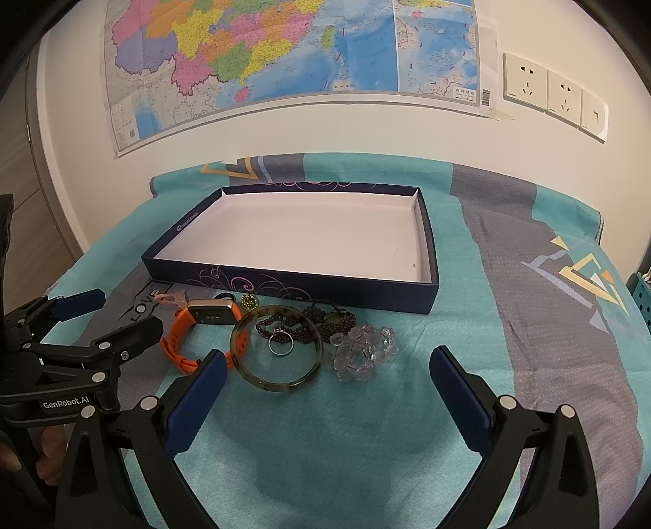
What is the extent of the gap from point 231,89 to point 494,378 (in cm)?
56.1

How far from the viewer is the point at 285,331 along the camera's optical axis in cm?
17.9

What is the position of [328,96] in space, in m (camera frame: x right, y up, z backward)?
(0.003, 0.305, -0.329)

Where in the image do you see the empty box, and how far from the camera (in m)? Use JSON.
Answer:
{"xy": [309, 240], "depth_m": 0.266}

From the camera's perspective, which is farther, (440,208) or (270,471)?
(440,208)

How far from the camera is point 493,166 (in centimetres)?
32.4

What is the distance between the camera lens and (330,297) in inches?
7.56

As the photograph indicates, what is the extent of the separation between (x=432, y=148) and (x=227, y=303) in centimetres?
38.2

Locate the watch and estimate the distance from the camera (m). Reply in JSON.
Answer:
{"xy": [203, 325], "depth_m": 0.191}

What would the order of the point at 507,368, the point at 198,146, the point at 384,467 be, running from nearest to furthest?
the point at 384,467
the point at 507,368
the point at 198,146

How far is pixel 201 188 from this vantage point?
0.478 meters

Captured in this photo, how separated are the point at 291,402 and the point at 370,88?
425 mm

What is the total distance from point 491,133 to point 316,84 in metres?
0.301

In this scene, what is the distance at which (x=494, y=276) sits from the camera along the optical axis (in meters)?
0.205

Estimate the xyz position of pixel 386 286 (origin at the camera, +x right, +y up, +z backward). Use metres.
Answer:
(0.042, -0.003, -0.171)

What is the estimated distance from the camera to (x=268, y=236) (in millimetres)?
280

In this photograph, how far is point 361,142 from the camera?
0.373 metres

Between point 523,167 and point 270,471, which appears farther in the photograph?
point 523,167

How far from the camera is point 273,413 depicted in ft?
0.445
